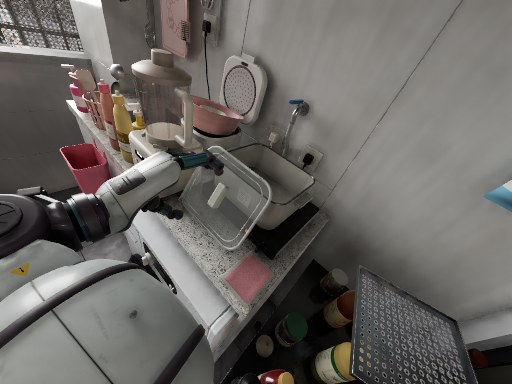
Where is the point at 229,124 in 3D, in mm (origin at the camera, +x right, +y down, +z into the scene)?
(-101, -258, 722)

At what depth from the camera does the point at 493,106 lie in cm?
42.4

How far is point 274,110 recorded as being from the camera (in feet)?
2.584

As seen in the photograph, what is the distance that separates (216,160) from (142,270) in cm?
22.2

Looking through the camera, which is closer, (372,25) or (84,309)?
(84,309)

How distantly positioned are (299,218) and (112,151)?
2.542 feet

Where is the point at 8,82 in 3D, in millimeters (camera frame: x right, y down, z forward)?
(-1430, -633, 1090)

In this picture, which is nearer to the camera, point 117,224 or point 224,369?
point 117,224

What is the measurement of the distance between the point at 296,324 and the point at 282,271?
15.0 cm

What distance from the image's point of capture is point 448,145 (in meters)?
0.492

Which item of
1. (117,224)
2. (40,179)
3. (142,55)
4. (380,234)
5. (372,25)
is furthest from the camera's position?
(40,179)

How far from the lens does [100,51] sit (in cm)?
111.9

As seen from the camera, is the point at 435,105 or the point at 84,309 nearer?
the point at 84,309

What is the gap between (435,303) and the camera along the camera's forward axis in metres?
0.652

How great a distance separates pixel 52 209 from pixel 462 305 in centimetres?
102.6

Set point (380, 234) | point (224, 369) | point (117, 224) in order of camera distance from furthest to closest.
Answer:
1. point (224, 369)
2. point (380, 234)
3. point (117, 224)

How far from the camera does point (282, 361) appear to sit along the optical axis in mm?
555

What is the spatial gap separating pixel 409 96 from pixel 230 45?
711 millimetres

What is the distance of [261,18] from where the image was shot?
0.686 meters

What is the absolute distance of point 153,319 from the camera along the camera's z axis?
0.491 ft

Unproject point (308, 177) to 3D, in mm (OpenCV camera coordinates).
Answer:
(187, -52, 673)

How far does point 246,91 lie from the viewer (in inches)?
30.56

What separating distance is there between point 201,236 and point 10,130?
1621 mm
